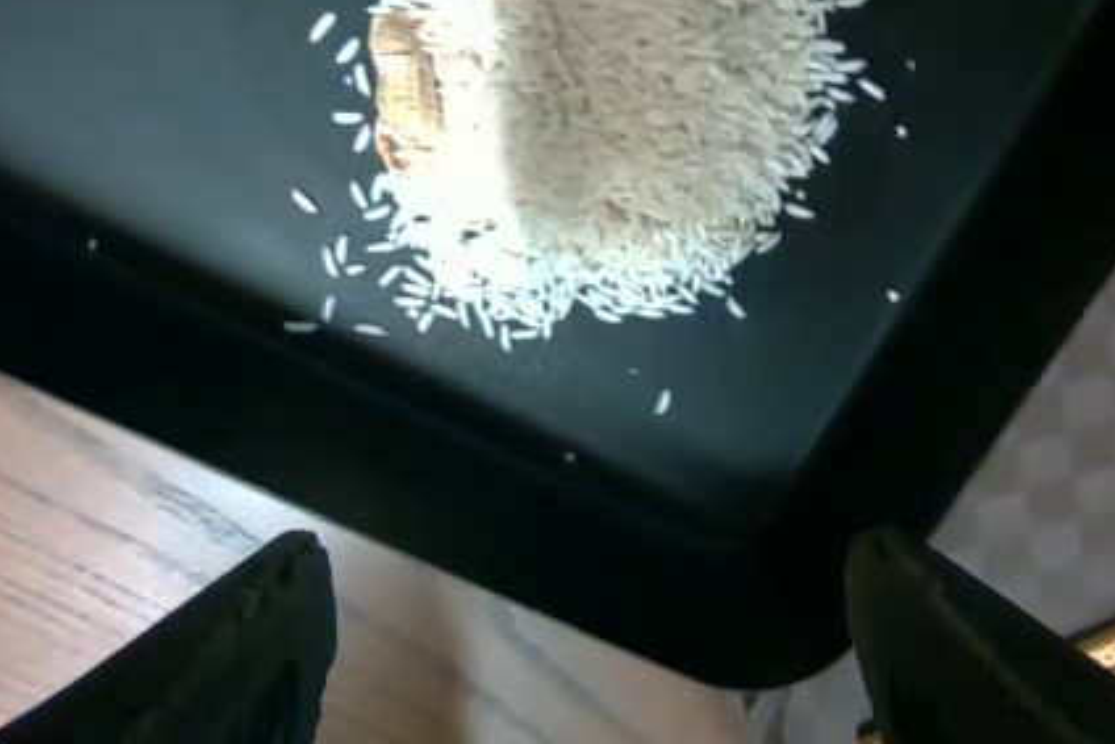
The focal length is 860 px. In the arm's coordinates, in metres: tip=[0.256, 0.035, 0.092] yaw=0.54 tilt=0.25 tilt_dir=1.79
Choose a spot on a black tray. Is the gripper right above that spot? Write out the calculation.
Black tray: at (1, 11)
Going straight down, the gripper lands at: (545, 326)
Offset right in the image ≈ -0.110 m
Offset up in the image ≈ 0.067 m
Image right, in the arm's axes = (cos(yaw), sin(yaw)) = (cos(0.54), sin(0.54)) = (0.858, 0.514)
Image up, in the arm's axes = (-sin(yaw), cos(yaw)) = (-0.514, 0.858)
Move = offset right · image right + offset up · image up = -0.110 · (0.858, 0.514) + 0.067 · (-0.514, 0.858) = (-0.129, 0.001) m
Target = tip + move = (0.256, 0.035) + (-0.129, 0.001) = (0.127, 0.036) m
Length of the move = √((-0.129)² + 0.001²) = 0.129 m
Lined up (within 0.02 m)? 0.129 ≥ 0.02, so no
